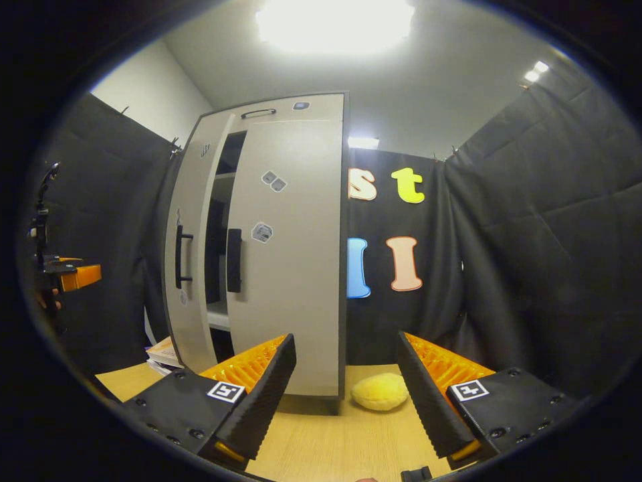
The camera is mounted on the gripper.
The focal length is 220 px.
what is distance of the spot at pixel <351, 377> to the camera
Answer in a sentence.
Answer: The depth of the spot at pixel <351, 377> is 72.2 centimetres.
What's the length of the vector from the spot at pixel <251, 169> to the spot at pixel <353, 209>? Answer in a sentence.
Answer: The estimated distance from the spot at pixel <353, 209> to the spot at pixel <251, 169> is 69.9 centimetres.
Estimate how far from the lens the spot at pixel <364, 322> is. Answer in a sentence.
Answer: Seen from the camera, the spot at pixel <364, 322> lies at a depth of 96.3 centimetres.
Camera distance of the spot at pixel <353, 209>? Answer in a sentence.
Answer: From the viewpoint of this photo, the spot at pixel <353, 209> is 108.1 centimetres away.
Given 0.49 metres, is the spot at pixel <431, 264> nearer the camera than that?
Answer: no
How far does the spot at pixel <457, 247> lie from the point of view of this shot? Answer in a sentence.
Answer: Seen from the camera, the spot at pixel <457, 247> lies at a depth of 98.8 centimetres.
